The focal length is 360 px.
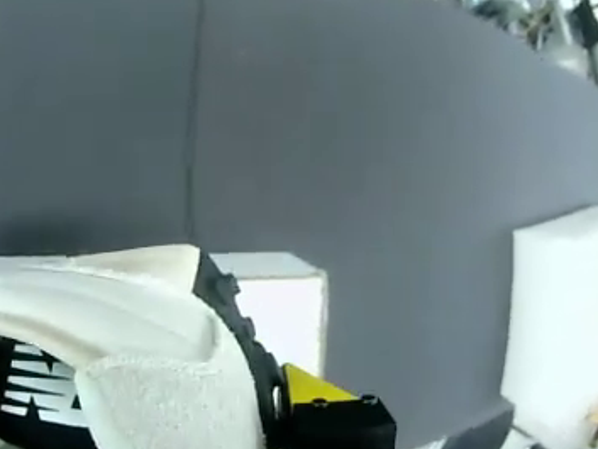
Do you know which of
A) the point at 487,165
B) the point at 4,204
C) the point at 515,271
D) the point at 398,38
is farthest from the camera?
the point at 515,271

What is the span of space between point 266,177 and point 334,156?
0.263 feet

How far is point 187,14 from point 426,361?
53.1cm

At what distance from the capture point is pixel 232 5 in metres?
0.340

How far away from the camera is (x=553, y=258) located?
1.452 feet

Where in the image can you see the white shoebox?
(282, 305)

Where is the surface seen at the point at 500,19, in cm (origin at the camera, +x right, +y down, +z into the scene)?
(94.3, -91.9, 124.2)

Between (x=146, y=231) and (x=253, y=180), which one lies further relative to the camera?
(x=253, y=180)

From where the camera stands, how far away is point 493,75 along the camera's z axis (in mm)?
465

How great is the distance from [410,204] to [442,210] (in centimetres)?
5.5

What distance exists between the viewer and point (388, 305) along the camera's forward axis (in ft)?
1.400

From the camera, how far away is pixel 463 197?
1.488 feet

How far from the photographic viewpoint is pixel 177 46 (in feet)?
1.070

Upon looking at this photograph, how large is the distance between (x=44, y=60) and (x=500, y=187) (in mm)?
616

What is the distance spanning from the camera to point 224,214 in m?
0.356

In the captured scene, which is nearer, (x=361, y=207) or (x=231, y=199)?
(x=231, y=199)

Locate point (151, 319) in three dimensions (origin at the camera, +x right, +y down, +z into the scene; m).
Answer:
(-0.038, 0.025, 0.085)

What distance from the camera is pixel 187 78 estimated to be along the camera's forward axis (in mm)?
333
